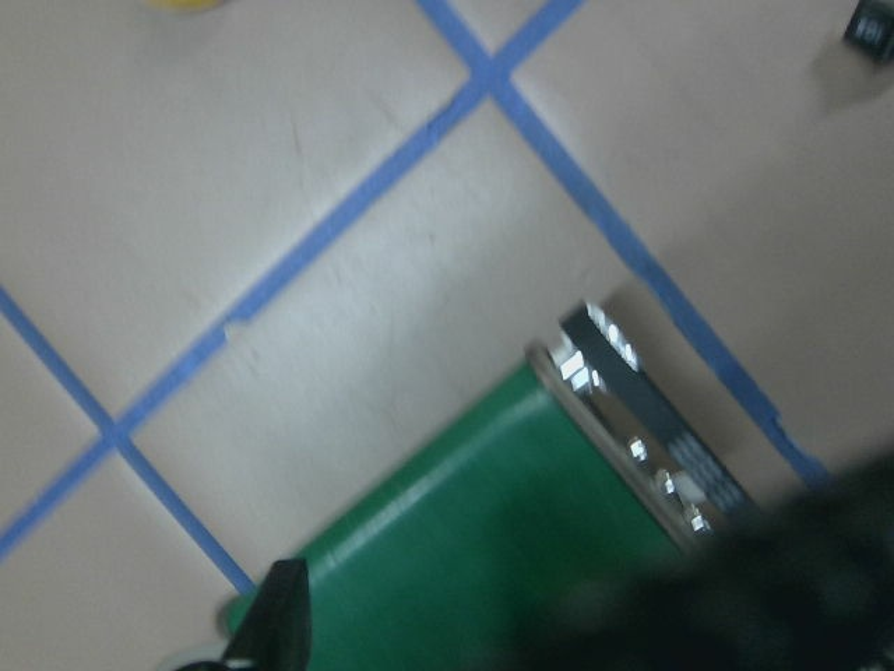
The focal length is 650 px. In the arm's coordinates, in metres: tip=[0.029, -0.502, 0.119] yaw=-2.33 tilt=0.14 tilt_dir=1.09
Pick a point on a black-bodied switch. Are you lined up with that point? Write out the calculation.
Black-bodied switch: pixel (870, 28)
Going straight down, the gripper lands at: (516, 457)
Offset right in the image ~ 0.129 m
Offset up in the image ~ 0.154 m
Image right, in the arm's axes = (cos(yaw), sin(yaw)) = (cos(-2.33), sin(-2.33)) = (-0.688, -0.725)
Image up, in the arm's axes = (-sin(yaw), cos(yaw)) = (0.725, -0.688)
Move = offset right * image right + offset up * image up = 0.129 * (-0.688, -0.725) + 0.154 * (0.725, -0.688) = (0.023, -0.199) m
New position = tip + move = (0.029, -0.502) + (0.023, -0.199) = (0.052, -0.701) m
Distance to move = sqrt(0.023**2 + (-0.199)**2) = 0.200 m
Lined up (within 0.02 m)? 0.200 >= 0.02, so no
